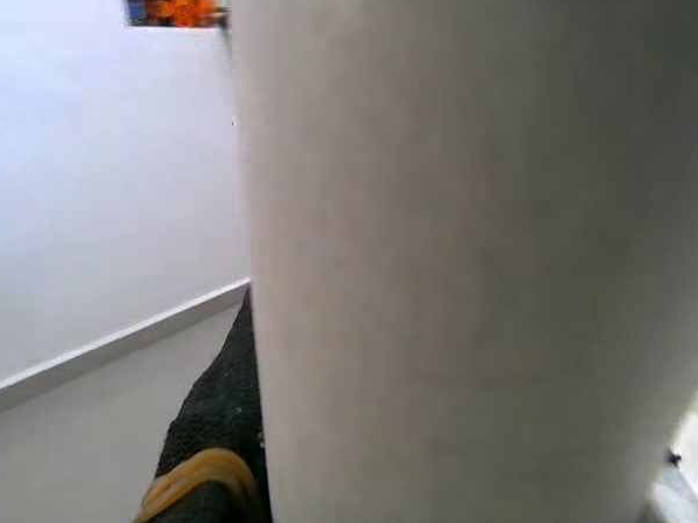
Question: Report the point-to-point distance between the spot at <445, 220> and the leg @ <460, 257>. Tell me briefly.
Answer: roughly 5 mm

Question: For this image, determine the depth of the leg @ <460, 257>. Tell me briefly.
Answer: Close to 52 mm.

Question: Depth estimate for the spot at <573, 441>, please. Tell me briefly.
Answer: The camera is 62 mm from the spot at <573, 441>.

Question: For this image, determine the depth of the spot at <384, 433>. Tell me briefly.
Answer: 63 mm from the camera.

Question: Let me know the depth of the spot at <522, 456>. Tell me briefly.
Answer: Roughly 63 mm.

Question: From where this photo was taken, how far away is the spot at <176, 473>? Tell me briefly.
Answer: Depth: 64 mm.

Question: Guess how far the spot at <661, 282> is from the lens. Tell me briefly.
Answer: It's about 54 mm away.

